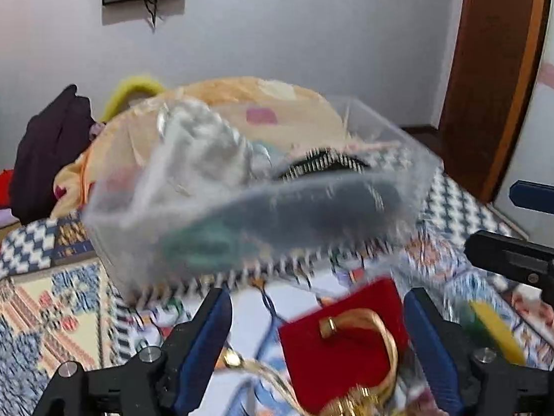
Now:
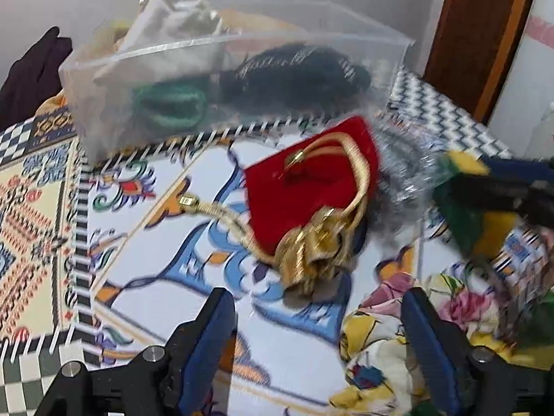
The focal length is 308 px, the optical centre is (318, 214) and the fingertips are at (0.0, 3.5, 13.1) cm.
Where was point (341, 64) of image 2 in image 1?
[371, 195]
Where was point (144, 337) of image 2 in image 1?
out of view
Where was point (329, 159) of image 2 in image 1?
[362, 330]
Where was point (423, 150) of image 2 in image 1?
[449, 298]
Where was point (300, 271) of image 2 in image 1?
out of view
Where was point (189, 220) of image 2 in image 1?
[234, 376]
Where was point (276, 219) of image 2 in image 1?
[316, 384]
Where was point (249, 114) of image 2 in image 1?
[280, 246]
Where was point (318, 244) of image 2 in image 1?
out of view
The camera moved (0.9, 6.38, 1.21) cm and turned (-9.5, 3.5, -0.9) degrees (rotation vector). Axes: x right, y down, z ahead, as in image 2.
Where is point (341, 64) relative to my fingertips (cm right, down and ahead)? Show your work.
In image 1: (371, 195)
Lens distortion: too large to triangulate
Depth by eye: about 20.8 cm
Right of the camera: about 1.7 cm
Down from the camera: about -11.1 cm
Offset = (right, down, depth) - fingertips = (1.7, -11.1, 20.8) - (0.0, 3.5, 13.1) = (1.7, -14.6, 7.7) cm
Would closing now pinch that exact spot? no
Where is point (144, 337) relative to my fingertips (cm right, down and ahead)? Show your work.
In image 1: out of view, so can't triangulate
Depth by eye: about 11.0 cm
Right of the camera: about -7.6 cm
Down from the camera: about 5.4 cm
Offset = (right, down, depth) - fingertips = (-7.6, 5.4, 11.0) - (0.0, 3.5, 13.1) = (-7.6, 1.9, -2.1) cm
Would closing now pinch that exact spot? no
